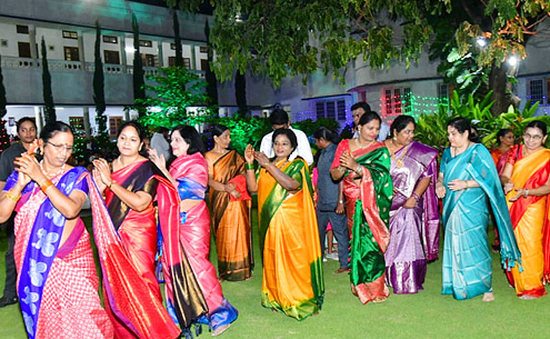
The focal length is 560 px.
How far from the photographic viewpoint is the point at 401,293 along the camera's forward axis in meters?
5.50

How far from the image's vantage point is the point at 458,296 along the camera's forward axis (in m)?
5.18

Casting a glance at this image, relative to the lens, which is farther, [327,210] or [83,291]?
[327,210]

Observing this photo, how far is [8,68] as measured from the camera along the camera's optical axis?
2077cm

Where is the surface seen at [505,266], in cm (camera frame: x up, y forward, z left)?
(-91, 526, -217)

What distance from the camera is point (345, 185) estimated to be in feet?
19.8

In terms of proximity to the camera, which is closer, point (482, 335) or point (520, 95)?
point (482, 335)

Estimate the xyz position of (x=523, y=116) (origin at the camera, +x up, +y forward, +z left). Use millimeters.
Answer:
(845, 8836, -3942)

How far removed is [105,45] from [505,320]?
2570cm

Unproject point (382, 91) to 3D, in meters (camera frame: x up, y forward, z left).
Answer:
(3.09, 22.18, -4.28)

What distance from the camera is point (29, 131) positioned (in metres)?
5.32

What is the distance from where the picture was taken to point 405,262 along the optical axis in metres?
5.46

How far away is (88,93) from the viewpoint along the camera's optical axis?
23290mm

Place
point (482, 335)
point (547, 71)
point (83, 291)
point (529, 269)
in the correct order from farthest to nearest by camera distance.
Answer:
1. point (547, 71)
2. point (529, 269)
3. point (482, 335)
4. point (83, 291)

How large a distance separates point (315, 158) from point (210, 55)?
3.77 metres

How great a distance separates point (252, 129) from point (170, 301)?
16.5 m

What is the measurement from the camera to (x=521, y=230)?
5.24 metres

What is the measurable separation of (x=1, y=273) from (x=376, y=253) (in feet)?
16.1

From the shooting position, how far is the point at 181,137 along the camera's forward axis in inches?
183

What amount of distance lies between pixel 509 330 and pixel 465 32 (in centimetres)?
429

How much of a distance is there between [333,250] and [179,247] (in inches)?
149

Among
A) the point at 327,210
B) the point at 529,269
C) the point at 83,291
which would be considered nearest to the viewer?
the point at 83,291

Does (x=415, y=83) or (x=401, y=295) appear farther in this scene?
(x=415, y=83)
